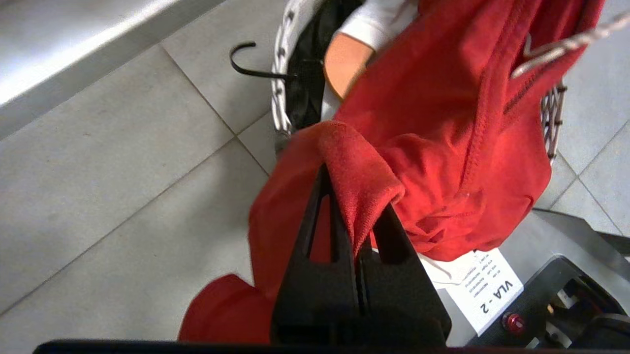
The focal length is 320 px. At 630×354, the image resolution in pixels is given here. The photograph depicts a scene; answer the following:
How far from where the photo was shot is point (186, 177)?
24.77 inches

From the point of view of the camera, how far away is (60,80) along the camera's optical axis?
54.5 cm

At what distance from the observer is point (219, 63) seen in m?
0.663

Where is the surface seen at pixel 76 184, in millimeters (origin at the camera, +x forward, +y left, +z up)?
(585, 445, -9)

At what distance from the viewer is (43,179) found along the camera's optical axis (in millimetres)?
574

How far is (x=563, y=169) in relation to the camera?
809 mm

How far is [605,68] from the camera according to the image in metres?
0.868

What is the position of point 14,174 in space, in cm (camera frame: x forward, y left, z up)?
(56.5, 54.0, 0.8)

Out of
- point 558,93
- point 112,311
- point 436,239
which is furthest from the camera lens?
point 112,311

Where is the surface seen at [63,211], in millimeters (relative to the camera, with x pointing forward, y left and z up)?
(576, 461, -58)

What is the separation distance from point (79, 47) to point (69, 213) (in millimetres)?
291

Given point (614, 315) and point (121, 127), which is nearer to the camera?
point (614, 315)

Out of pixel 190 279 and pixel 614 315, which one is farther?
pixel 190 279

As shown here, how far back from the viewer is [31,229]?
0.561 m

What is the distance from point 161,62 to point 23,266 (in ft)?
1.467

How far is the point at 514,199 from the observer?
38.3cm

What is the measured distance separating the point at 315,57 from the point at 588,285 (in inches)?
22.42

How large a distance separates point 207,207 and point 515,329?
1.816ft

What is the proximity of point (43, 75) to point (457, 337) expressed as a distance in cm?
75.4

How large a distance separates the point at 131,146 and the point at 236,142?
19.9 centimetres

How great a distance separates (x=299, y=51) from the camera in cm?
41.7

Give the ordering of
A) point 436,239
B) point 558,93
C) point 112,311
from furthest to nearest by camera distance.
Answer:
1. point 112,311
2. point 558,93
3. point 436,239

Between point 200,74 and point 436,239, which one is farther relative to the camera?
point 200,74
